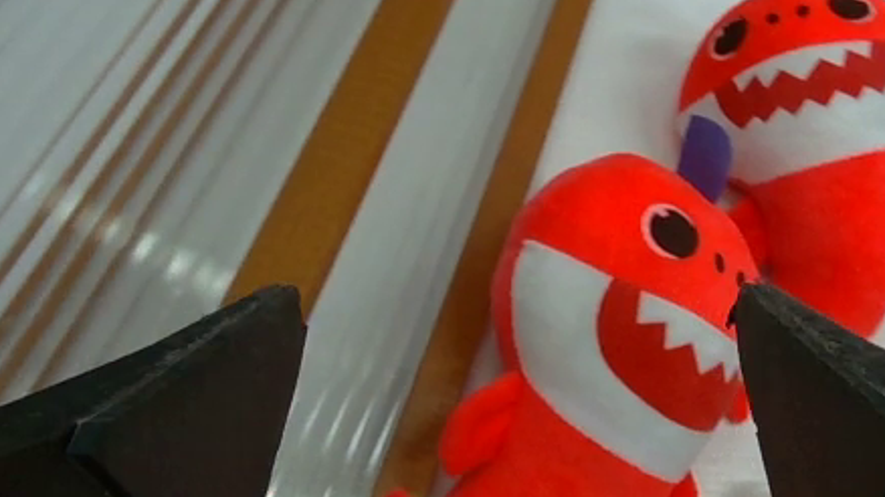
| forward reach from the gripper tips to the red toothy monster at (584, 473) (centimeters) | 2.4 |
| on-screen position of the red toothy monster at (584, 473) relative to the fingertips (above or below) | below |
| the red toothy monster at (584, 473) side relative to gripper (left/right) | right |
